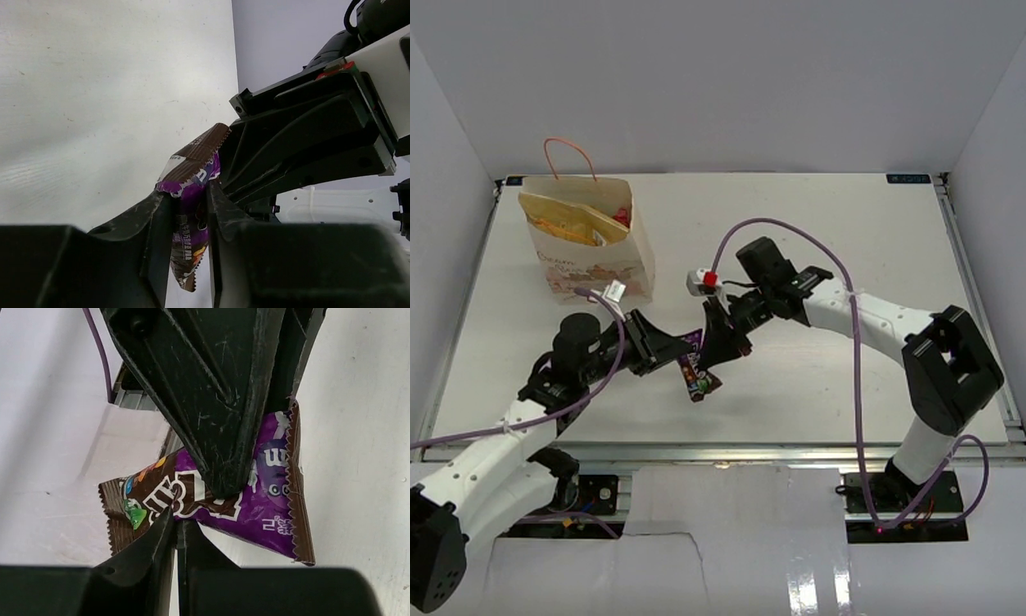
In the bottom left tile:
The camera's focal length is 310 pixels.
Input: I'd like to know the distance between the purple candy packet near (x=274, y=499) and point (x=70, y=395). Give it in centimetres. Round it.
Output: about 43 cm
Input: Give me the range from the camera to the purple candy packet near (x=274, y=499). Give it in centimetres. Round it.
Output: about 11 cm
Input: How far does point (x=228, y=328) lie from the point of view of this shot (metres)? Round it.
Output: about 0.10 m
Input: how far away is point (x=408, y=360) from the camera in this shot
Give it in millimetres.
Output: about 283 mm
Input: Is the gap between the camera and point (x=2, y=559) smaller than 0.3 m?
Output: no
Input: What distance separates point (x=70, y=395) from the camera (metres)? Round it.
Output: about 0.45 m
